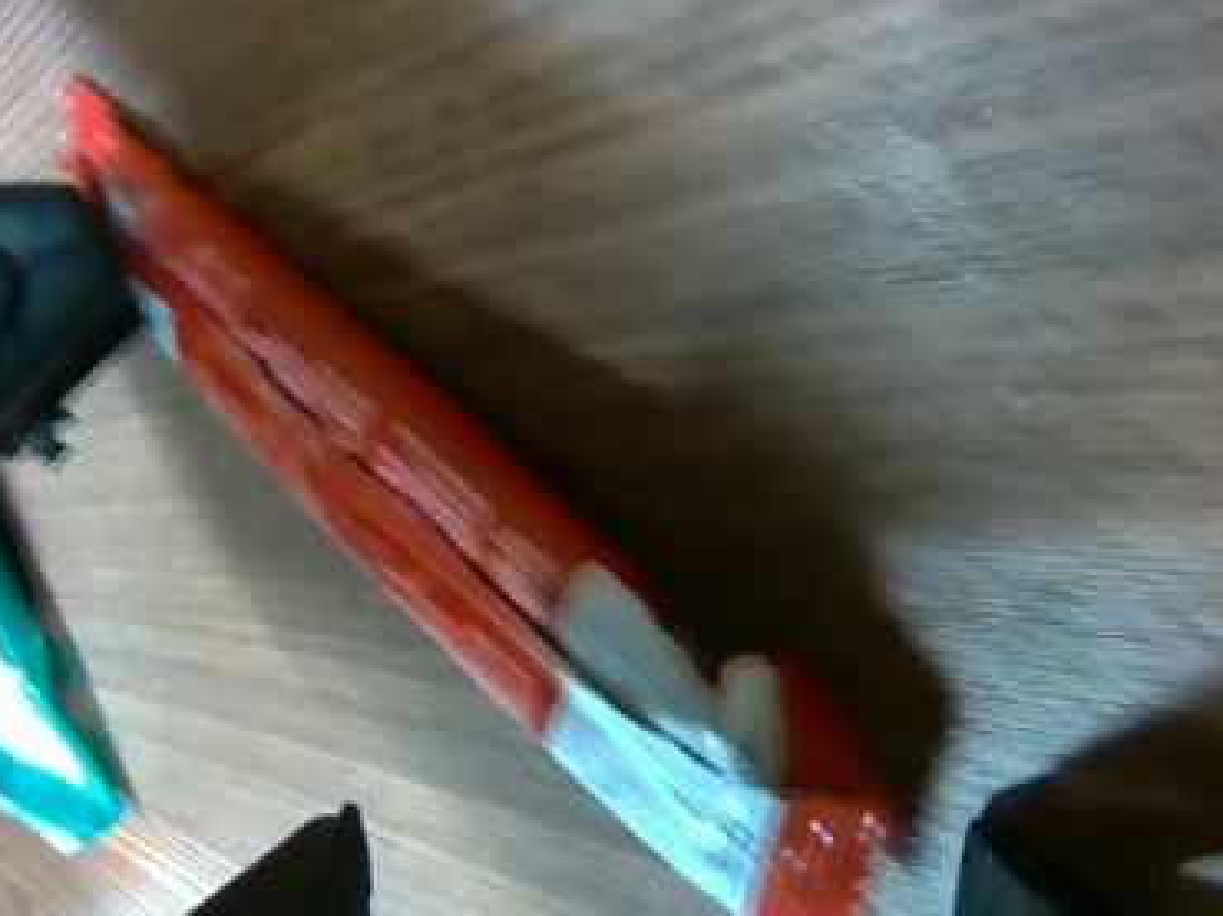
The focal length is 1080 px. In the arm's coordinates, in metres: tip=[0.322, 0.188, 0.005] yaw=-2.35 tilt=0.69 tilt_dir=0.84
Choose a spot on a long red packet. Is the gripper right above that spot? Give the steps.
Long red packet: pixel (709, 742)
Where the gripper would land: (696, 838)
Offset right in the picture ≈ 0.000 m
Offset up in the picture ≈ 0.011 m
Picture right, in the arm's axes = (cos(yaw), sin(yaw)) = (cos(-2.35), sin(-2.35)) = (-0.703, -0.711)
Picture up, in the arm's axes = (-sin(yaw), cos(yaw)) = (0.711, -0.703)
Move = offset right × picture right + offset up × picture up = 0.000 × (-0.703, -0.711) + 0.011 × (0.711, -0.703) = (0.008, -0.008) m
Target = tip + move = (0.322, 0.188) + (0.008, -0.008) = (0.330, 0.180) m
Length of the move = √(0.008² + (-0.008)²) = 0.011 m
Lined up (within 0.02 m)? 0.011 < 0.02, so yes
